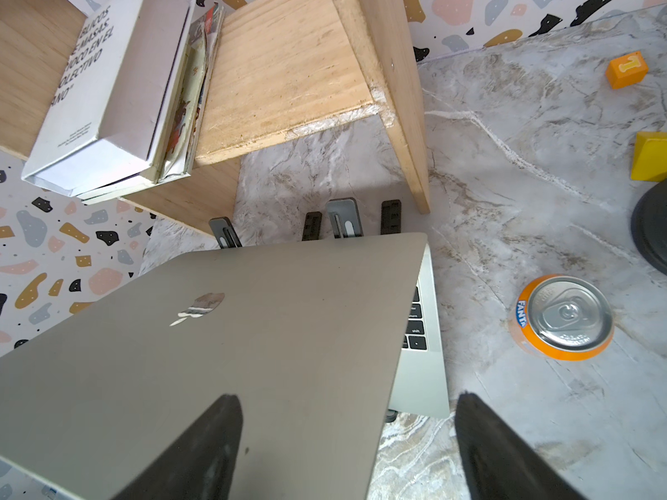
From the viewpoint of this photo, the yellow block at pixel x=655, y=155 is 27.9 cm away.
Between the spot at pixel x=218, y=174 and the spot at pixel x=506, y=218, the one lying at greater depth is the spot at pixel x=218, y=174.
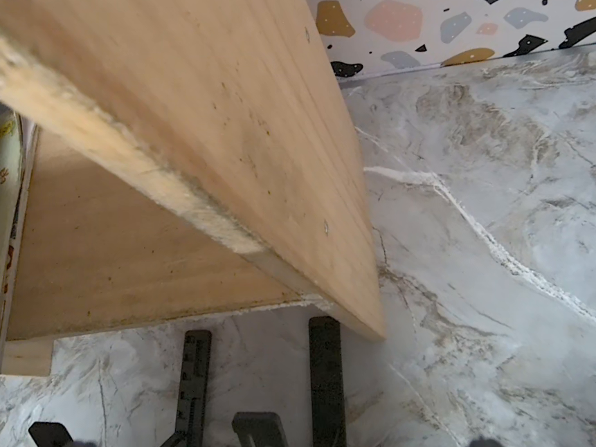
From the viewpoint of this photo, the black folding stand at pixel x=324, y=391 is 42.8 cm away.
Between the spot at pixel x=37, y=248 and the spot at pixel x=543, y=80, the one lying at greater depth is the spot at pixel x=543, y=80.
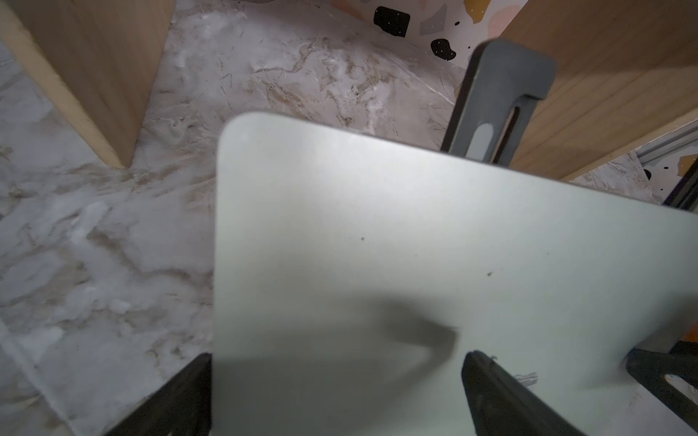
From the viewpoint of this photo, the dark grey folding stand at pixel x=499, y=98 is 8.2 cm away.
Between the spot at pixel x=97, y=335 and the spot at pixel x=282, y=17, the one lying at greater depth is the spot at pixel x=282, y=17.
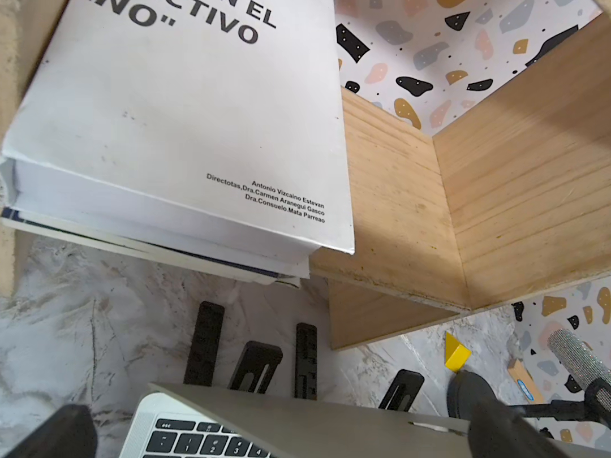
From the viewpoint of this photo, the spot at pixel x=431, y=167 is 43.1 cm away.
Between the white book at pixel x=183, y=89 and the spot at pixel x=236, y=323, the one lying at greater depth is the spot at pixel x=236, y=323.
